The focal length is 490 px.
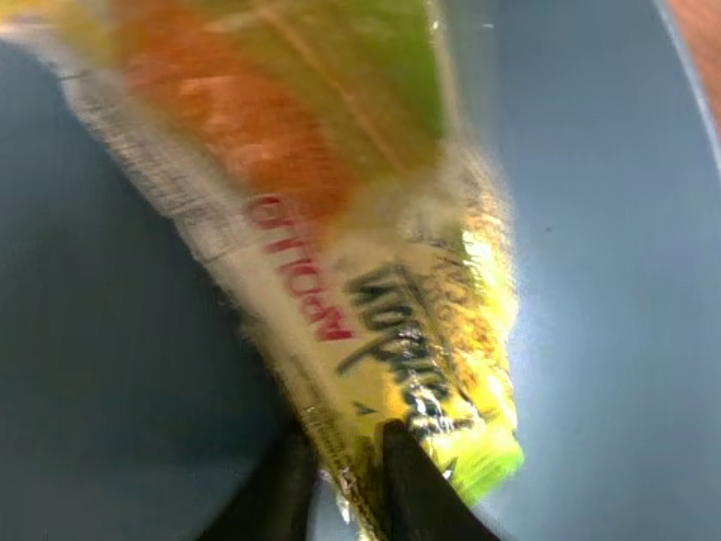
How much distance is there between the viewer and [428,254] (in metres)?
0.090

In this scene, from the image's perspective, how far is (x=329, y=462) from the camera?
8.2 centimetres

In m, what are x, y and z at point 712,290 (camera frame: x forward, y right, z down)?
(0.092, 0.065, 0.004)

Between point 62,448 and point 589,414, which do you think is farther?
point 589,414

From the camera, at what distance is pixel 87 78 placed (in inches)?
2.97

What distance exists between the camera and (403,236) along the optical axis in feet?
0.288

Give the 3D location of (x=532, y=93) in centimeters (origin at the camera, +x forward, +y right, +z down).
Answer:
(9.1, 3.2, -3.3)

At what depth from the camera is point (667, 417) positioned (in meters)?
0.098

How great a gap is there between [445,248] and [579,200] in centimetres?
3.0

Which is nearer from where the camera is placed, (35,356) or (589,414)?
(35,356)

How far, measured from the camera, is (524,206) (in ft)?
0.336

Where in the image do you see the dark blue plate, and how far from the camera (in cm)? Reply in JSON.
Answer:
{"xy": [8, 301], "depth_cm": 7.7}

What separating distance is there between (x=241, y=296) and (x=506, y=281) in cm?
5.8

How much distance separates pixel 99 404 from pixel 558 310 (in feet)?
0.305

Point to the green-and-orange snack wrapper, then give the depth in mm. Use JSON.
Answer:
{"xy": [353, 226], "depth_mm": 84}

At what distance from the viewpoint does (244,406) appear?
97 mm

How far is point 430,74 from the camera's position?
0.299 feet
